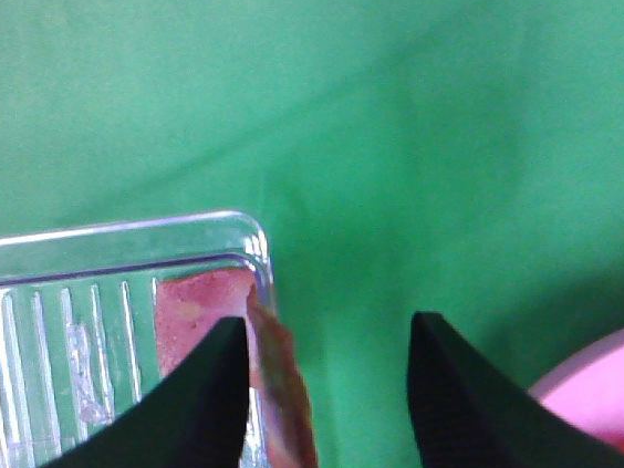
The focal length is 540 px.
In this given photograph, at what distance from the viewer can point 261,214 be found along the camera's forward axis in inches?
7.75

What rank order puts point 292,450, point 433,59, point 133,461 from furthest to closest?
1. point 433,59
2. point 292,450
3. point 133,461

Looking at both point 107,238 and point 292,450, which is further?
point 107,238

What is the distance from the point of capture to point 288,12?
0.19 metres

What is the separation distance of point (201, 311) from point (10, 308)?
0.240 ft

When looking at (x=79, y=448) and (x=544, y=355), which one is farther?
(x=544, y=355)

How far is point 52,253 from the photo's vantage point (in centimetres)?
20.4

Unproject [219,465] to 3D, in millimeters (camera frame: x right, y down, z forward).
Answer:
(-15, 39, 94)

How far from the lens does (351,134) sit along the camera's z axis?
0.19 metres

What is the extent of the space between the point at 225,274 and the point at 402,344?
0.222 ft

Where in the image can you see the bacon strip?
[286, 405]

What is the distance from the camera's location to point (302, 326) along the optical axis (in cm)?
19.9

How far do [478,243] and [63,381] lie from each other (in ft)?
0.52

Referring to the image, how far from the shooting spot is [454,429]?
3.52 inches

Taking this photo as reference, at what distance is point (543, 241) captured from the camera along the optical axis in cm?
19.0

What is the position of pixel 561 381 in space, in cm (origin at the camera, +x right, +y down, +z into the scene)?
(7.4, 4.4, 16.4)

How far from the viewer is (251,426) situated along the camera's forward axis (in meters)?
0.20

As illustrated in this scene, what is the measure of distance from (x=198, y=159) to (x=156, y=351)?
2.81 inches
